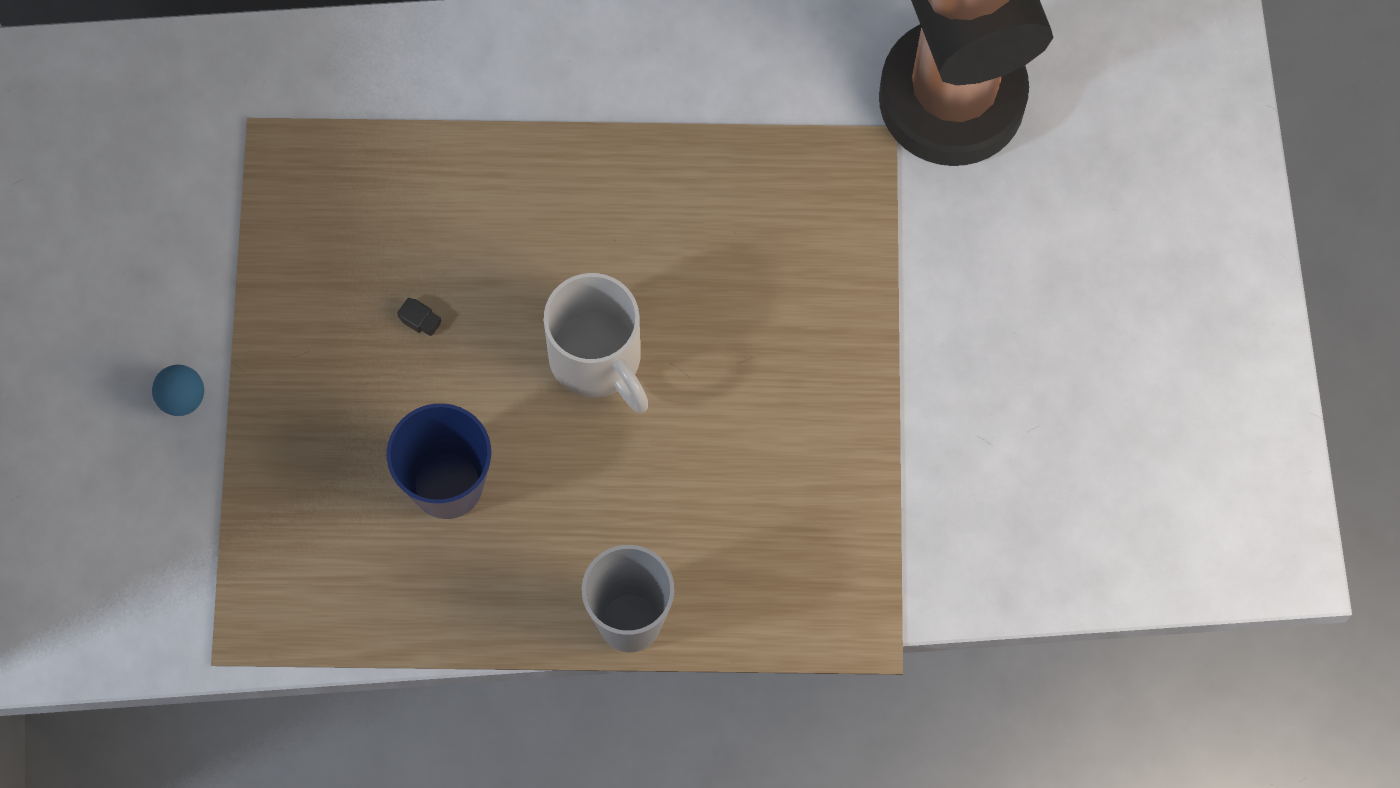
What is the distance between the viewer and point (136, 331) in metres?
2.248

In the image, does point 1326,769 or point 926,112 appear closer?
point 926,112

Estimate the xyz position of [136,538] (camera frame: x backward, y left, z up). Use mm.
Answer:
(-2195, 431, -111)

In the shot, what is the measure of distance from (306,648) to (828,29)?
2.147ft

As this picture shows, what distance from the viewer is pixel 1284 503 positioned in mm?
2211

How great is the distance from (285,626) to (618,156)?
18.07 inches

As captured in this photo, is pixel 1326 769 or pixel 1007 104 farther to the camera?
pixel 1326 769

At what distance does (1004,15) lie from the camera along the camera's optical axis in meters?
2.084

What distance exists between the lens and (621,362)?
216.3 centimetres

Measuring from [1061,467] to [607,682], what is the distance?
0.705 meters

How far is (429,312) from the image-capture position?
7.342 feet

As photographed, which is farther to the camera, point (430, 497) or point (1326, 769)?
point (1326, 769)

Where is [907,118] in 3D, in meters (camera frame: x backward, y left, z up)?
(-2.269, -0.164, 0.218)

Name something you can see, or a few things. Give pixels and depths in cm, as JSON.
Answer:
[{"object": "mug", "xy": [595, 338], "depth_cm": 224.2}, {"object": "cup", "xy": [440, 459], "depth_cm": 221.0}]

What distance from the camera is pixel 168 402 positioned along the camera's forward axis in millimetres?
2195

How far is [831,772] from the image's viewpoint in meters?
2.751

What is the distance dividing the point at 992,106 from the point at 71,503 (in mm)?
782

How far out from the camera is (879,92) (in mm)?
2301
